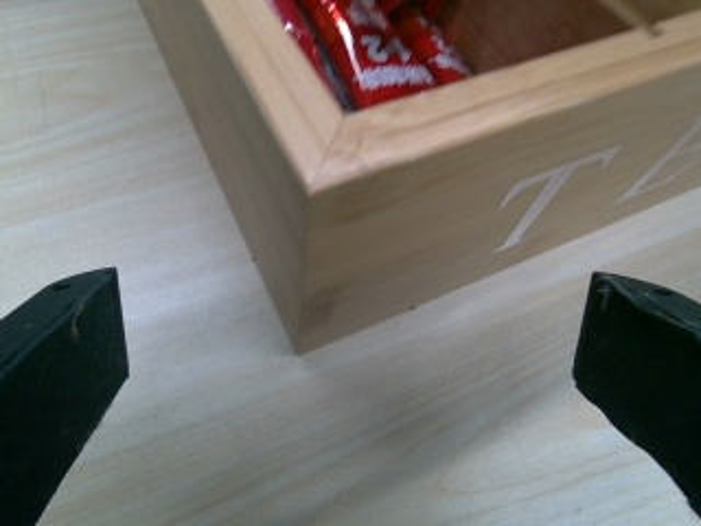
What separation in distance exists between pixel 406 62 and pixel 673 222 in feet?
0.389

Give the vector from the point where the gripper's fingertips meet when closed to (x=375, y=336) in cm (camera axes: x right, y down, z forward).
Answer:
(0.8, 1.4, 2.6)

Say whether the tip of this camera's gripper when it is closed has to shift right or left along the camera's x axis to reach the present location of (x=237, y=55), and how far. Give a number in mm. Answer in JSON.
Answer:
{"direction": "left", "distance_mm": 20}

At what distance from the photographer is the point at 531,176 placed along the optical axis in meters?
0.104

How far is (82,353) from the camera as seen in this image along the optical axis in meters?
0.071

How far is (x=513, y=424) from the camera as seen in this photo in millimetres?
132

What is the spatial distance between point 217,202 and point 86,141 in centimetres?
5.7

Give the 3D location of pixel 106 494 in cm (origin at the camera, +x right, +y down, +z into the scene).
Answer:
(-6.0, 5.7, 11.1)

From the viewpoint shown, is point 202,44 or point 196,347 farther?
point 196,347

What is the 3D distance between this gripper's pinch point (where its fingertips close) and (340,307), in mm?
5

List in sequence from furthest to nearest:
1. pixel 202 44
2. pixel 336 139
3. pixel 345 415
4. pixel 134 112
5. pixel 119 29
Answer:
pixel 119 29 > pixel 134 112 > pixel 345 415 > pixel 202 44 > pixel 336 139

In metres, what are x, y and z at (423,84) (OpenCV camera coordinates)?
(0.017, -0.041, 0.112)

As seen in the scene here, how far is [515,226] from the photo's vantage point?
0.126 metres

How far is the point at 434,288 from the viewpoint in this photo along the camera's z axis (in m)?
0.138

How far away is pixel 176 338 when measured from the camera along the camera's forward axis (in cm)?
13.3

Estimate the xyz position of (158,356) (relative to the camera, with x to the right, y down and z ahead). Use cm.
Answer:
(-5.4, 2.6, 13.0)

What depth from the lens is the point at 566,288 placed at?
15.5 cm

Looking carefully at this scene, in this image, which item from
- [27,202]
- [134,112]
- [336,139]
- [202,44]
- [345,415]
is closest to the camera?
[336,139]

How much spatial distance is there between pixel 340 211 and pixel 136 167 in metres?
0.113

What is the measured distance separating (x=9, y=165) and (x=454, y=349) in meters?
0.162

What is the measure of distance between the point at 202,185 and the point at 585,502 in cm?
14.5

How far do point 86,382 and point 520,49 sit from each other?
0.127 metres

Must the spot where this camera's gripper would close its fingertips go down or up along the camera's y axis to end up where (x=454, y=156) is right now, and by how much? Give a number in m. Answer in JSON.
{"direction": "up", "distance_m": 0.025}

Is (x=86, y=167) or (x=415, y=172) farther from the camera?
(x=86, y=167)

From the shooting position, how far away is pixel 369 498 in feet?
0.388

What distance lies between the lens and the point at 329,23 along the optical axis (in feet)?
0.371

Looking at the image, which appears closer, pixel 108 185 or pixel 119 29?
pixel 108 185
